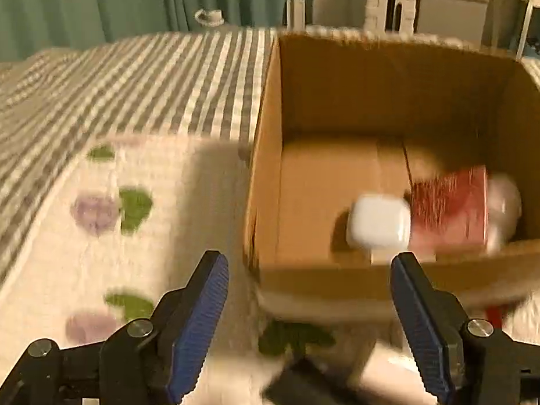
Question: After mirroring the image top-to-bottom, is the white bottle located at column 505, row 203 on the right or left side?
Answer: Right.

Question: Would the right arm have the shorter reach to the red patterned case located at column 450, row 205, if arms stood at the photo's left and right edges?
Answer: Yes.

